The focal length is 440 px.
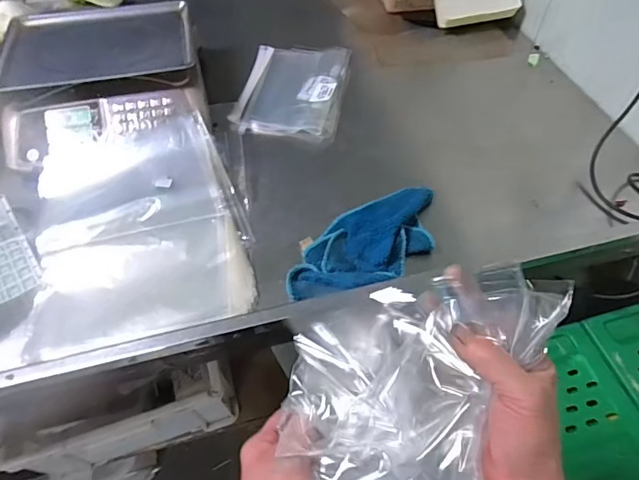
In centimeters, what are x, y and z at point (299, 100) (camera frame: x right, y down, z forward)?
(-3.9, -26.8, 84.3)

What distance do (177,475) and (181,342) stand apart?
759 mm

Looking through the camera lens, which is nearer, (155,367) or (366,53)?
(155,367)

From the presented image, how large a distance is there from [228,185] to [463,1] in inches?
25.53

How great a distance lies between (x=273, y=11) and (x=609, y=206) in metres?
0.858

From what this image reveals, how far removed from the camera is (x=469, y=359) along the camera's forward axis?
0.282 metres

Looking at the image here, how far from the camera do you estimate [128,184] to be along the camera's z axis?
69.8 cm

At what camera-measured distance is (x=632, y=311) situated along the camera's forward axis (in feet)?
2.413

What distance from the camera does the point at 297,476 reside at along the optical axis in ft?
1.024

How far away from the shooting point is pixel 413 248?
63.8 cm

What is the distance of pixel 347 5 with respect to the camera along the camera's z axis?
107.1cm

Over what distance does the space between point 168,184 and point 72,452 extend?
42.9 centimetres

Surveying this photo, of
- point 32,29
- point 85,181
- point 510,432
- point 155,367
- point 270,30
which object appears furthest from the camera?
point 270,30

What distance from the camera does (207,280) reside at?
0.606m

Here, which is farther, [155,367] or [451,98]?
[451,98]

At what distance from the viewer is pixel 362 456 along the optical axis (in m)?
0.337

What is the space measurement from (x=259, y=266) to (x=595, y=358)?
54.1 centimetres

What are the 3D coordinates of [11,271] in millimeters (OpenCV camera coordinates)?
(-432, 44, 615)

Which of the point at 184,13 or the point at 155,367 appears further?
the point at 184,13

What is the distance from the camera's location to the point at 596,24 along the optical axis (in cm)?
81.9

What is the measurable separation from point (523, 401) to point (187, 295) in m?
0.442

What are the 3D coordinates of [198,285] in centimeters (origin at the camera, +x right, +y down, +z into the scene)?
(-16.5, 6.2, 60.0)

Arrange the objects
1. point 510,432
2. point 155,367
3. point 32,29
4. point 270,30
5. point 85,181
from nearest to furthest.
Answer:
1. point 510,432
2. point 155,367
3. point 85,181
4. point 32,29
5. point 270,30
